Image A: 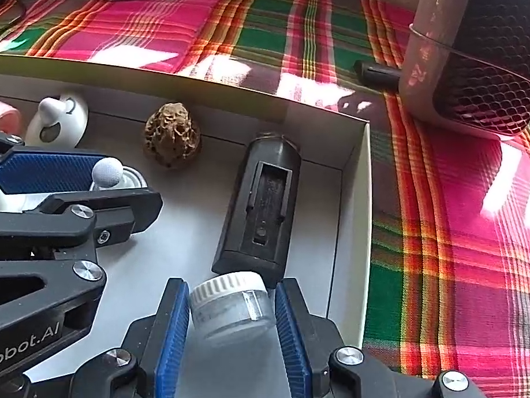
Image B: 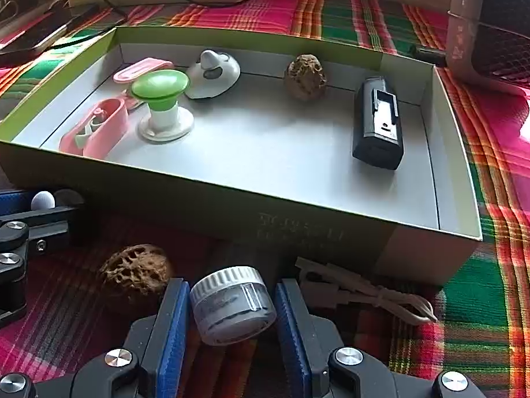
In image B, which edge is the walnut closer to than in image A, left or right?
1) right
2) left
1)
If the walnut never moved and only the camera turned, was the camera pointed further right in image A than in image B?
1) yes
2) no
1)
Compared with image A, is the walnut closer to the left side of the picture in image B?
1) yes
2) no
2)
